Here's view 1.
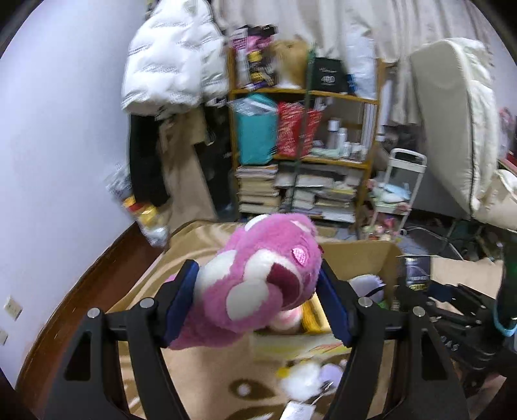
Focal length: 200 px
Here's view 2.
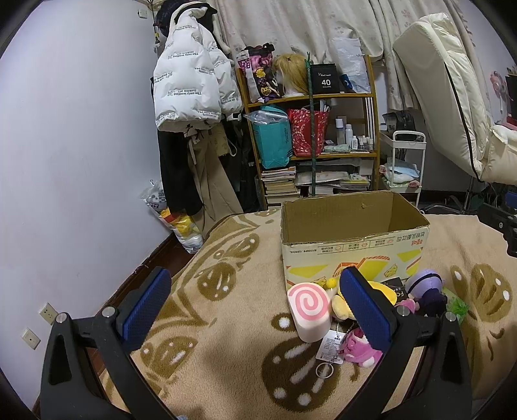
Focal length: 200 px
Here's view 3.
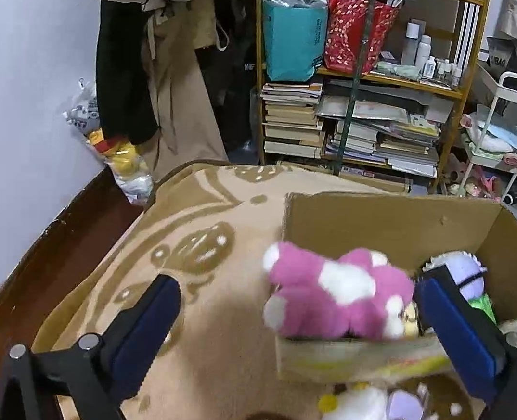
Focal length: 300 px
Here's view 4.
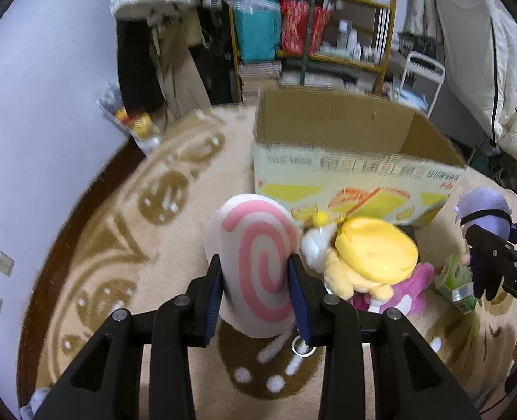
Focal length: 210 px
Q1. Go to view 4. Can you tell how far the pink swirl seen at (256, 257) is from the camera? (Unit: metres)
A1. 0.103 m

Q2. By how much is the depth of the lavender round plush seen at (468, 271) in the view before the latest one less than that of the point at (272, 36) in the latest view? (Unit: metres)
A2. 0.410 m

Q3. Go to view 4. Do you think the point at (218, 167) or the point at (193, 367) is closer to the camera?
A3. The point at (193, 367)

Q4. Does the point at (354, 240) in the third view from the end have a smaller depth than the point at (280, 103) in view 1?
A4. Yep

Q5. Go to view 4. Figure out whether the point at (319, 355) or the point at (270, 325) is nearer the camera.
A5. The point at (270, 325)

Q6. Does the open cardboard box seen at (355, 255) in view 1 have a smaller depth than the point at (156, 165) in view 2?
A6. Yep

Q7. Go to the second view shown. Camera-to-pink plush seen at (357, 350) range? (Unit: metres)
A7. 0.176 m

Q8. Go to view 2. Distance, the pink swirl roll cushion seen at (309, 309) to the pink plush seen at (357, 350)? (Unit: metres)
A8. 0.088 m

